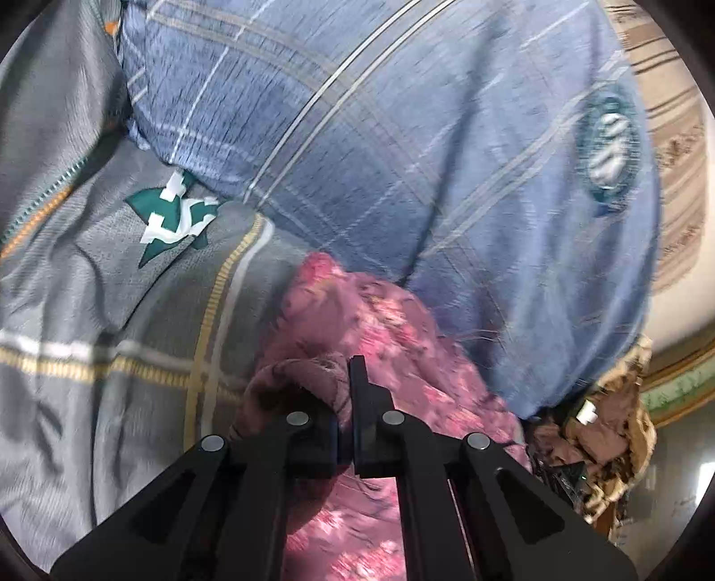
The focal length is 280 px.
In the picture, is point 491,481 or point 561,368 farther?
point 561,368

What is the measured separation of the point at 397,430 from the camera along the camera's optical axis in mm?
71

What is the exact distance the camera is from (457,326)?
11.05 inches

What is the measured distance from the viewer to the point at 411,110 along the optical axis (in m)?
0.152

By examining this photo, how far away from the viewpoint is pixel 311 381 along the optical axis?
0.097m

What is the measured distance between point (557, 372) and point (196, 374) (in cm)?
47.1

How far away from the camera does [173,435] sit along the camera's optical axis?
0.323 ft

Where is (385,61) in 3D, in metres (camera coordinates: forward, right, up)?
(0.128, 0.024, 0.148)

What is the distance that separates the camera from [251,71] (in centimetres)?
12.6

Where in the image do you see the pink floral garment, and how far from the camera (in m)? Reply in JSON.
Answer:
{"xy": [358, 313], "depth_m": 0.167}

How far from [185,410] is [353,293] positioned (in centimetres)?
11.8

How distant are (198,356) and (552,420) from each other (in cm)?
71.6

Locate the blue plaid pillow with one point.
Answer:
(401, 156)

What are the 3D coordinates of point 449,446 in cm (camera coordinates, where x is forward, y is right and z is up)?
(6.8, 3.0, -4.5)

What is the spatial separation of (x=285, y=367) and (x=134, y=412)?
3.07 inches

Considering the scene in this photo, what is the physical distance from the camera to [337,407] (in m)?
0.086

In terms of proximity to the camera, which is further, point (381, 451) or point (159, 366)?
point (159, 366)

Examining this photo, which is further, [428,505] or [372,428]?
[372,428]

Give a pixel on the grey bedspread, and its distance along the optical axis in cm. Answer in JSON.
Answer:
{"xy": [111, 313], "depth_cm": 9.5}

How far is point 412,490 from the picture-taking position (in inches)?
1.95
